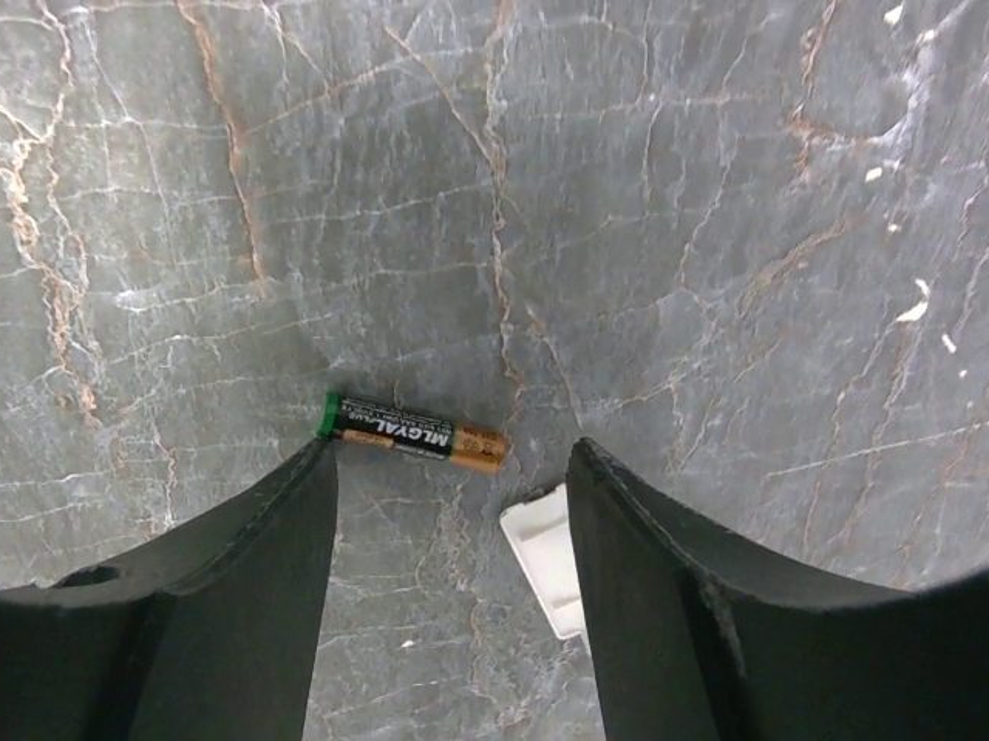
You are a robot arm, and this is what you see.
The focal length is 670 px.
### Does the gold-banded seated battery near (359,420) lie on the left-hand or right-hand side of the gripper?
left

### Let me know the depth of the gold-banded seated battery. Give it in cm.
14.7

